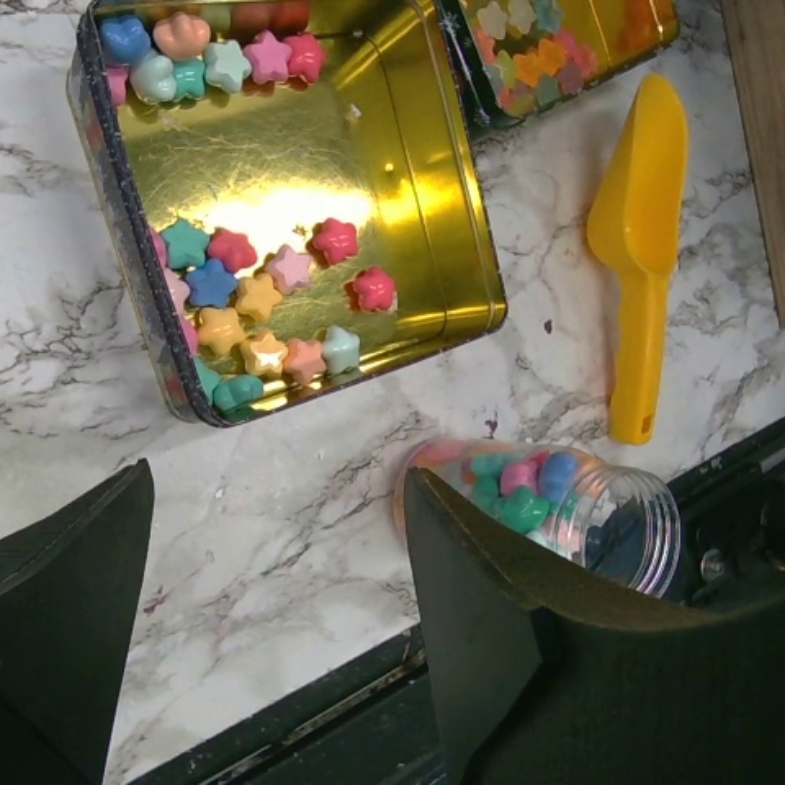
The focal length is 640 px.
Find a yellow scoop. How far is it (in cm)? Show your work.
Pixel: (633, 221)
Edges: (613, 437), (648, 75)
Apparent size = √((648 - 613)² + (437 - 75)²) = 364 px
Real size ≈ 22.6 cm
Depth = focal length × real size / apparent size = 640 × 22.6 / 364 = 39.7 cm
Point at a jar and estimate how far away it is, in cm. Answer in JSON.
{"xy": [604, 515], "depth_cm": 27.7}
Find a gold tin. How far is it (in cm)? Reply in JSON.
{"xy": [368, 148], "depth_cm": 34.4}
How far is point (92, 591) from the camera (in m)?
0.106
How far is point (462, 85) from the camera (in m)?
0.330
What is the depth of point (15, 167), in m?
0.271
